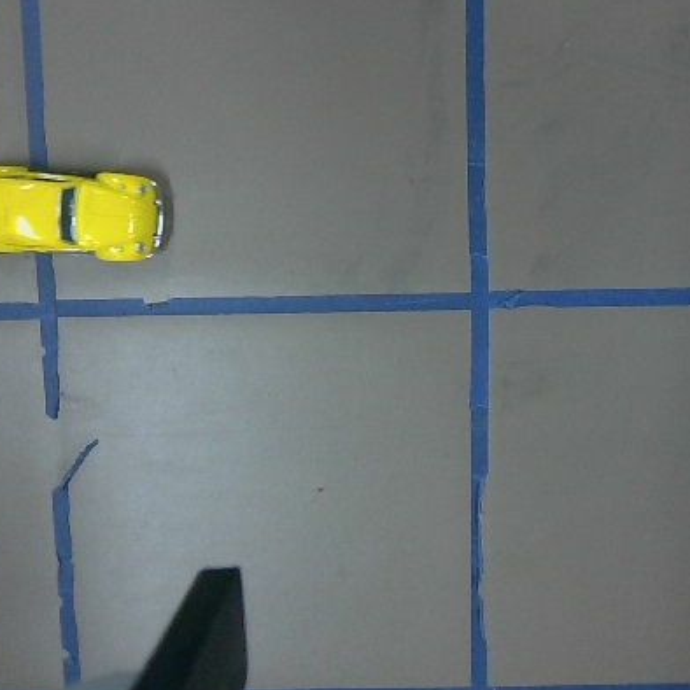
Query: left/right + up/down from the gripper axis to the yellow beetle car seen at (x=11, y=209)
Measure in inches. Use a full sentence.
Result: The sideways and vertical offset from the gripper's axis to the yellow beetle car seen at (x=11, y=209) is 9.1 in left and 2.9 in up.
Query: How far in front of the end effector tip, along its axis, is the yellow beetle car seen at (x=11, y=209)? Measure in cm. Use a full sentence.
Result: Along the gripper's pointing direction, the yellow beetle car seen at (x=11, y=209) lies ahead of the fingertips by 27.3 cm.
